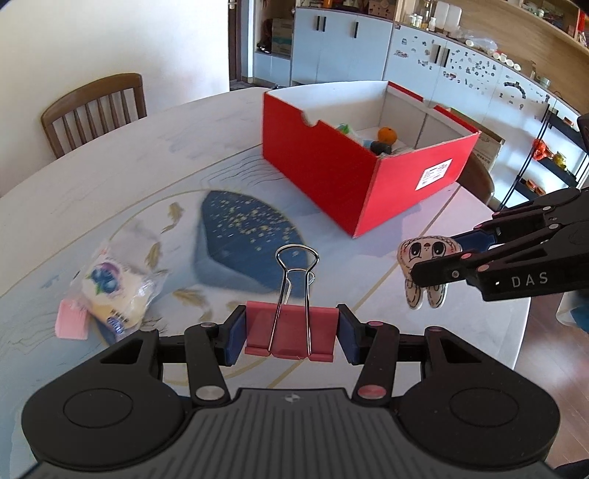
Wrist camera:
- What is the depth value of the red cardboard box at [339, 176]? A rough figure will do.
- Approximately 11 inches.
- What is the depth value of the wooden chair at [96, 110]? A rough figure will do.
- Approximately 32 inches.
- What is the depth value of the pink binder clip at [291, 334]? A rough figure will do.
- Approximately 5 inches.
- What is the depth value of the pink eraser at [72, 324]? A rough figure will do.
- Approximately 8 inches.
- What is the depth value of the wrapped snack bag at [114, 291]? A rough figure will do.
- Approximately 8 inches.
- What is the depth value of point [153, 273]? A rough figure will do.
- Approximately 10 inches.
